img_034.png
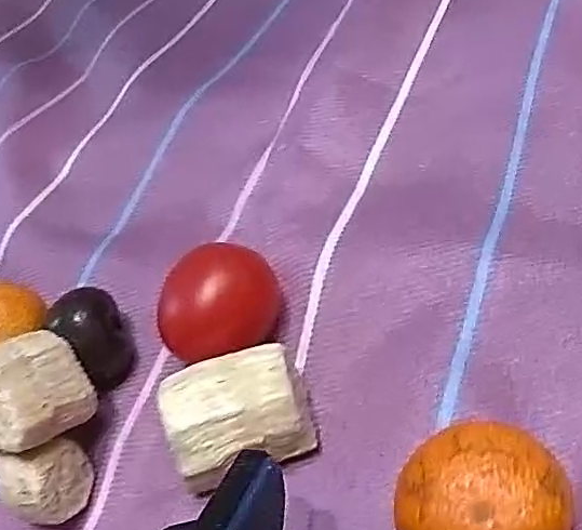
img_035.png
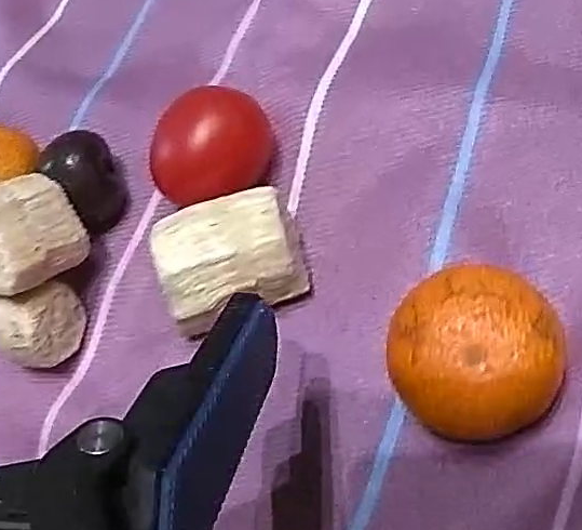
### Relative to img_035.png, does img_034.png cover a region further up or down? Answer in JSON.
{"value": "up"}

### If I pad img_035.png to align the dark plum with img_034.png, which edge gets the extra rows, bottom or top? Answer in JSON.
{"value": "top"}

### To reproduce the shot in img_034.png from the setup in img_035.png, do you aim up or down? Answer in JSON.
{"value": "up"}

